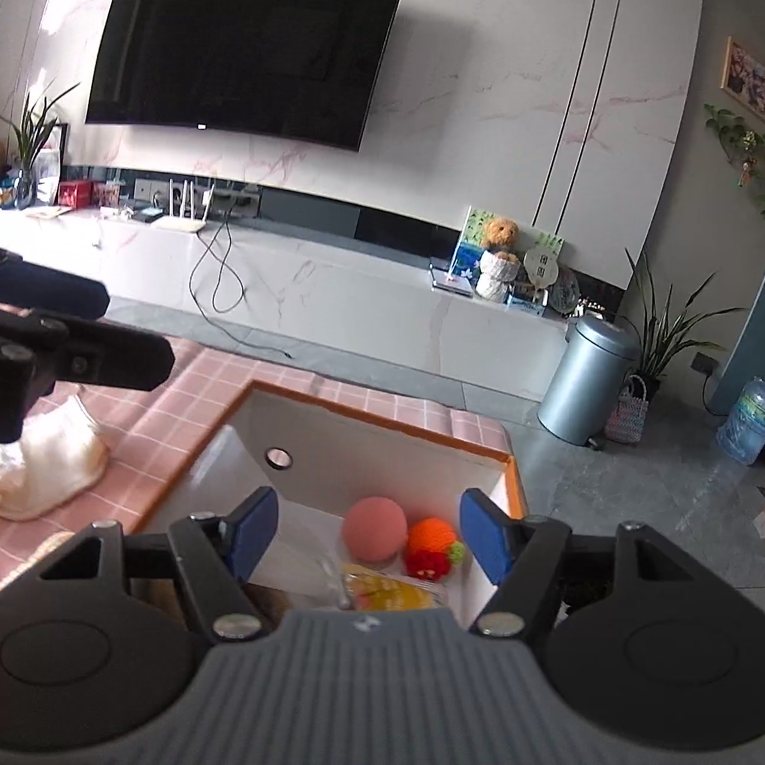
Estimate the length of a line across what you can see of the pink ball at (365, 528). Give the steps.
Real size: about 5.4 cm
Edge pixels: (343, 521), (406, 541)
Size in pixels = sqrt((406 - 343)^2 + (541 - 521)^2) = 66 px
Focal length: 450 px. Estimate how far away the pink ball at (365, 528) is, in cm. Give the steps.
Distance from the camera = focal length * real size / size in pixels = 450 * 5.4 / 66 = 36.8 cm
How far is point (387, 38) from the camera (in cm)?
120.9
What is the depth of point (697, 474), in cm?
148.7
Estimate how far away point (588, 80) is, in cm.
127.3
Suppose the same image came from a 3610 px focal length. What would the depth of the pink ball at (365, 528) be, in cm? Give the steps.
Distance from the camera = focal length * real size / size in pixels = 3610 * 5.4 / 66 = 295.4 cm
